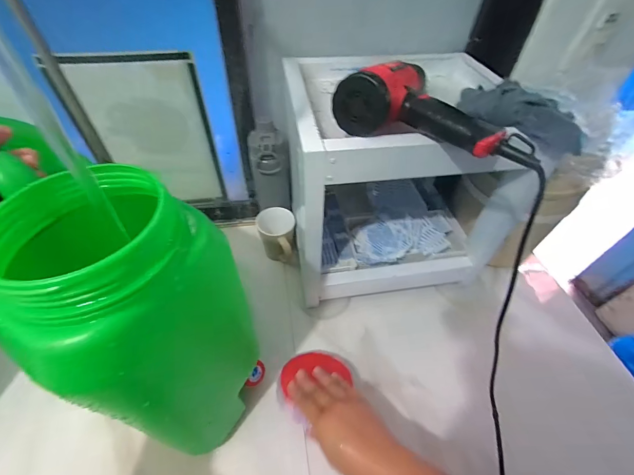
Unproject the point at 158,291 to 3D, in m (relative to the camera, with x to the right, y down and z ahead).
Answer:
(-0.108, 0.037, 0.209)

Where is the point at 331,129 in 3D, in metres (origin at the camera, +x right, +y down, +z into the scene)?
(0.021, -0.159, 0.454)

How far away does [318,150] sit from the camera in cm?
35.6

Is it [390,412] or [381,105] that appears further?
[390,412]

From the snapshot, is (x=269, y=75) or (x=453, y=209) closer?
(x=269, y=75)

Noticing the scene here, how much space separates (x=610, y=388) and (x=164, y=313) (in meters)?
0.776

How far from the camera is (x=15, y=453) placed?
0.461 metres

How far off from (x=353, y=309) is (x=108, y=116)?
1.881ft

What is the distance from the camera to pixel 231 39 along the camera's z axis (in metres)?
0.498

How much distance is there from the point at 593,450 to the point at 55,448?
1009mm

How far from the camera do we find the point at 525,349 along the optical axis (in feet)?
2.391

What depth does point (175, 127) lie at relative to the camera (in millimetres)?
602

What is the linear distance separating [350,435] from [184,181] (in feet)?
1.877

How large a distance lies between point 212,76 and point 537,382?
37.61 inches

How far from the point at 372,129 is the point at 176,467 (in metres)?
0.556

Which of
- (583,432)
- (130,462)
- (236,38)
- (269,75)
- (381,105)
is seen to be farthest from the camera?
(583,432)

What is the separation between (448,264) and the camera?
63.1 cm

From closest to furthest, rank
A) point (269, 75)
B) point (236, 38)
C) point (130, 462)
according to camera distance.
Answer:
point (130, 462) → point (236, 38) → point (269, 75)

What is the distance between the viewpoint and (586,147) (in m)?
0.496

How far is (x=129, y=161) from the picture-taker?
593mm

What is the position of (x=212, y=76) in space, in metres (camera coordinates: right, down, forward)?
(-0.178, -0.274, 0.524)

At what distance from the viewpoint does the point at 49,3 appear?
15.73 inches
